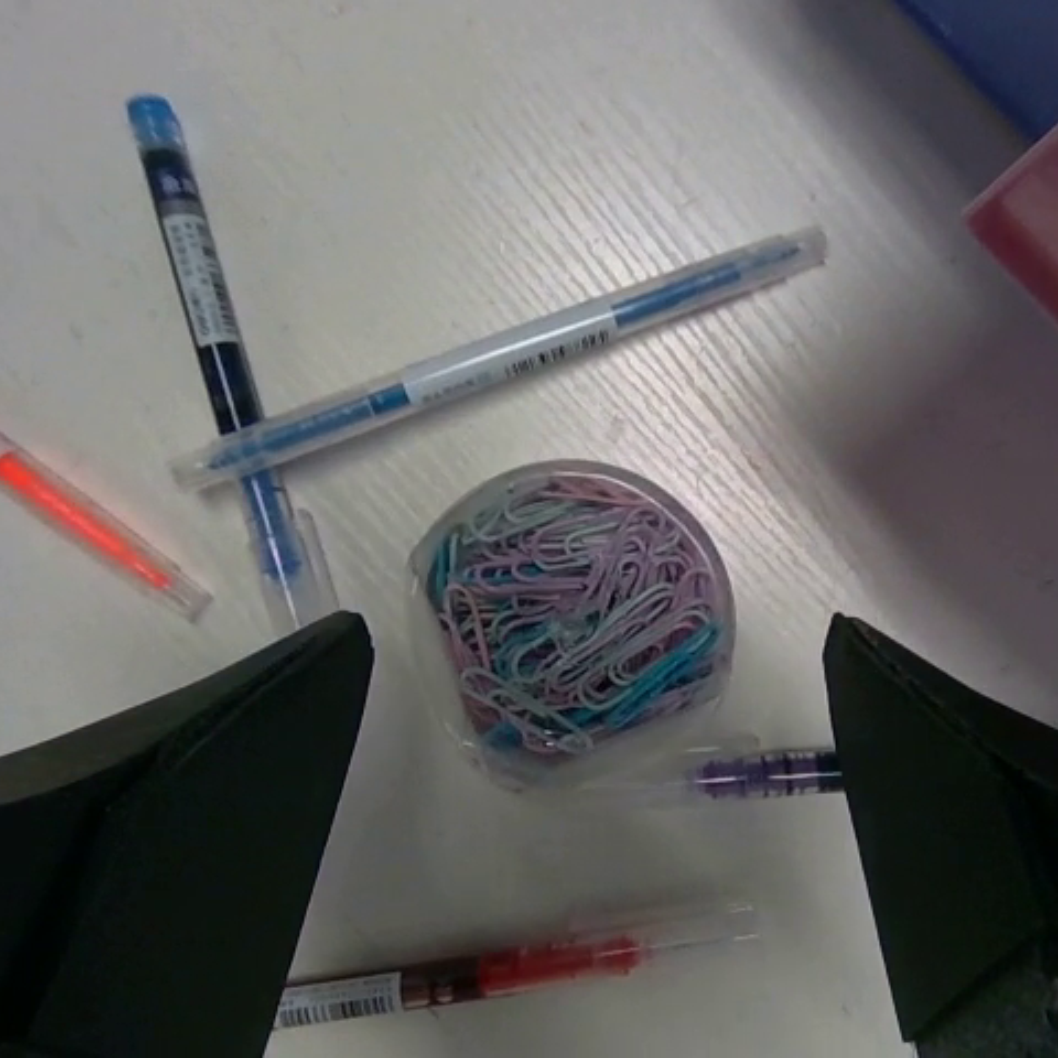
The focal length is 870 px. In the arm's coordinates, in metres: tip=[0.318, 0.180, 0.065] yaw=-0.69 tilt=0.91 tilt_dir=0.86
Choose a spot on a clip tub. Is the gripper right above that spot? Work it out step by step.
Clip tub: at (576, 611)
Spot straight below the gripper: (594, 636)
Gap right in the image ≈ -0.002 m
Gap up in the image ≈ 0.004 m
Image right, in the arm's axes = (cos(yaw), sin(yaw)) = (cos(-0.69), sin(-0.69)) = (0.771, -0.637)
Image up, in the arm's axes = (-sin(yaw), cos(yaw)) = (0.637, 0.771)
Move = gap right × image right + gap up × image up = -0.002 × (0.771, -0.637) + 0.004 × (0.637, 0.771) = (0.001, 0.004) m
New position = tip + move = (0.318, 0.180) + (0.001, 0.004) = (0.319, 0.184) m
Length of the move = √(0.001² + 0.004²) = 0.004 m
Lined up (within 0.02 m)? 0.004 < 0.02, so yes
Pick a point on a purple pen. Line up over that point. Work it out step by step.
Purple pen: at (774, 772)
Spot straight below the gripper: (594, 636)
Gap right in the image ≈ 0.042 m
Gap up in the image ≈ -0.035 m
Image right, in the arm's axes = (cos(yaw), sin(yaw)) = (cos(-0.69), sin(-0.69)) = (0.771, -0.637)
Image up, in the arm's axes = (-sin(yaw), cos(yaw)) = (0.637, 0.771)
Move = gap right × image right + gap up × image up = 0.042 × (0.771, -0.637) + (-0.035) × (0.637, 0.771) = (0.010, -0.054) m
New position = tip + move = (0.318, 0.180) + (0.010, -0.054) = (0.328, 0.126) m
Length of the move = √(0.010² + (-0.054)²) = 0.055 m
Already lined up (within 0.02 m)? 0.055 ≥ 0.02, so no
